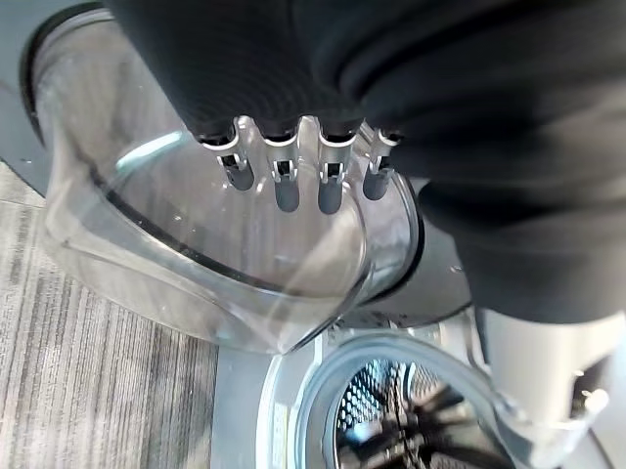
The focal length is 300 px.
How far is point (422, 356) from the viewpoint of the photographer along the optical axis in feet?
1.214

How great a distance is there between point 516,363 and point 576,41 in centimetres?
7.2

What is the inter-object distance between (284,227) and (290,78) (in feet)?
0.568

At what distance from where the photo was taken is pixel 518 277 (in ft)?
0.223

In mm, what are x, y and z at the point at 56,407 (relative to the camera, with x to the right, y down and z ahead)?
(-445, 263, 513)

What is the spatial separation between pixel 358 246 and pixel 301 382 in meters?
0.343

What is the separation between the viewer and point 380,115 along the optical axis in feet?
0.211

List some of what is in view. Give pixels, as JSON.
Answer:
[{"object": "glass bowl", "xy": [197, 264]}]

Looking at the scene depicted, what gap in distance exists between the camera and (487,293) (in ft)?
0.254

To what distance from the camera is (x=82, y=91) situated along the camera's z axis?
207mm

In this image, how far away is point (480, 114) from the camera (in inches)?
2.03

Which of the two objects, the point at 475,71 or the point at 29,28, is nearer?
the point at 475,71

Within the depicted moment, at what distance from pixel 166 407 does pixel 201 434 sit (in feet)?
0.352

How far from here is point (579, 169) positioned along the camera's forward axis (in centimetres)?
5.1

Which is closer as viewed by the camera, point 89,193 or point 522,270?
point 522,270

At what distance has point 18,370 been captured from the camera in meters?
0.486

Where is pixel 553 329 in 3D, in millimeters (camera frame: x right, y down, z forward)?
(53, 18, 70)

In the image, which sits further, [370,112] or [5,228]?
[5,228]
